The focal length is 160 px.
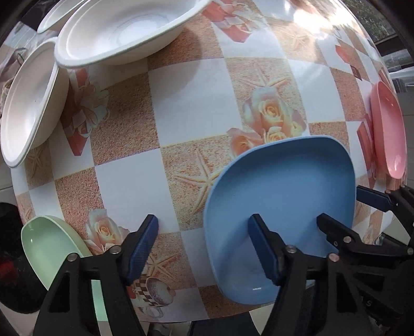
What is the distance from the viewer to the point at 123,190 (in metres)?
0.107

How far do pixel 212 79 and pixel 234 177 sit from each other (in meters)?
0.071

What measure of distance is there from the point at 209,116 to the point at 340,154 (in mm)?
116

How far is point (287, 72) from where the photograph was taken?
0.341 feet

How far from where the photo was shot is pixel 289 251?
0.062 metres

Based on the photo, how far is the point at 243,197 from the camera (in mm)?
107

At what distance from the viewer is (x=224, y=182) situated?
0.105m

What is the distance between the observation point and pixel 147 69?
98 mm

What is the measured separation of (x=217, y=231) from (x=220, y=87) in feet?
0.326

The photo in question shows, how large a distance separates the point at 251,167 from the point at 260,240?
0.157 feet

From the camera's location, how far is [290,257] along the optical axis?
0.058 meters

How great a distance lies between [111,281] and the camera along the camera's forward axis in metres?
0.044

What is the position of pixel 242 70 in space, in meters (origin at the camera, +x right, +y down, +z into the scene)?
(0.027, -0.073, 0.102)

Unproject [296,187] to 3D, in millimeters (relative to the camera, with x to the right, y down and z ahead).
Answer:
(69, 15, 110)
